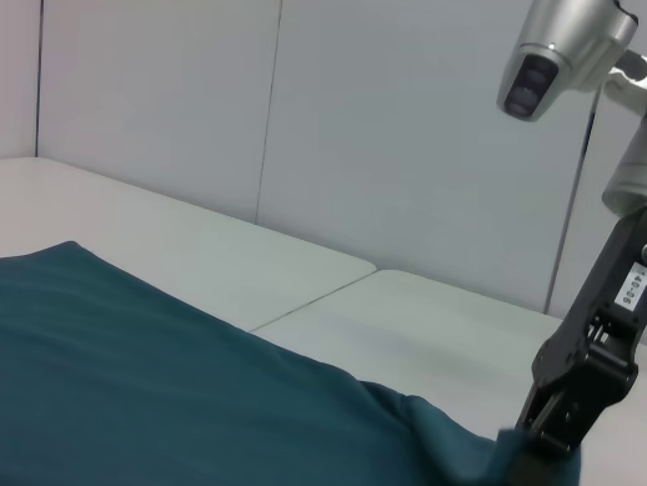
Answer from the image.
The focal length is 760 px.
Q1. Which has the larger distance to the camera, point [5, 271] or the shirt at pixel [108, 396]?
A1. I'd go with point [5, 271].

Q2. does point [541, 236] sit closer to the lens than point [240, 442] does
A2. Nope

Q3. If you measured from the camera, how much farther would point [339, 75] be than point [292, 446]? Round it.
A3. Around 0.41 m, I think.

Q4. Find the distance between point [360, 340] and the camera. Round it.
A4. I'd say 0.67 m.

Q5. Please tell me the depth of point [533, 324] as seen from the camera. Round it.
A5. 0.78 m.

